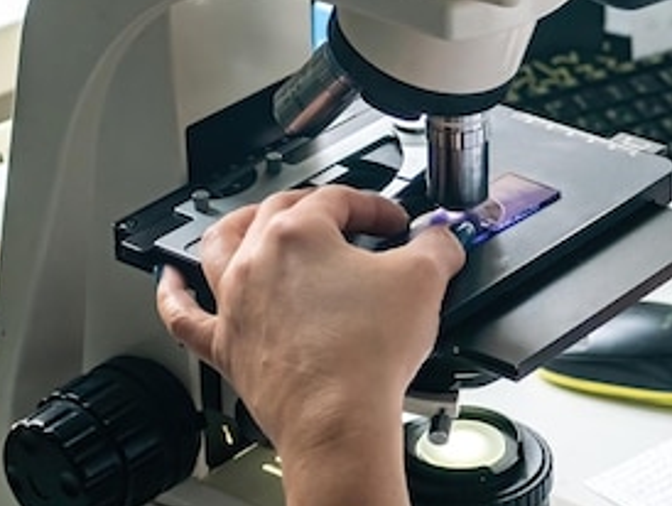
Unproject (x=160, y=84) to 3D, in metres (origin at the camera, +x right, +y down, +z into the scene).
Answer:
(-0.09, -0.09, 1.01)

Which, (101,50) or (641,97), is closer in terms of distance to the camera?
(101,50)

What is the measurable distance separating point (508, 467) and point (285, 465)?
0.17m

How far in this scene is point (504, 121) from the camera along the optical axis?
3.54ft

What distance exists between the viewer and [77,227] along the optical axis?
3.50ft

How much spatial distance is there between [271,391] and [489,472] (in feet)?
0.53

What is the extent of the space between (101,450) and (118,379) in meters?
0.05

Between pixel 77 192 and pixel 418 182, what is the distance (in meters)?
0.19

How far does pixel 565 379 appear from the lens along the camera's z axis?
1264 mm

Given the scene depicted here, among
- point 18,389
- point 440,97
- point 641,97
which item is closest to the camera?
point 440,97

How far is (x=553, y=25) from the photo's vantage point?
156 centimetres

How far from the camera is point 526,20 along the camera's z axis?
87 cm

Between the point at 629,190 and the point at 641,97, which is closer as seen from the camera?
the point at 629,190

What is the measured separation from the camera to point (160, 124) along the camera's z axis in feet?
3.34

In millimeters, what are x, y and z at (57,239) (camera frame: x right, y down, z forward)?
(-152, -7, 1064)

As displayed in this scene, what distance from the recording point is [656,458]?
3.94 ft

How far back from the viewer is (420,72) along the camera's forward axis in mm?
891

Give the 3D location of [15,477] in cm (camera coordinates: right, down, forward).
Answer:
(-17, 12, 106)

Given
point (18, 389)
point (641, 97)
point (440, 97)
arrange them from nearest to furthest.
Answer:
point (440, 97), point (18, 389), point (641, 97)

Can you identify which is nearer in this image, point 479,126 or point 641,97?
point 479,126

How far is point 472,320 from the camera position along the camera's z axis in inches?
36.9

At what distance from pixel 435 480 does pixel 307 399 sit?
5.5 inches

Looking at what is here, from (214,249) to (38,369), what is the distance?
0.63 feet
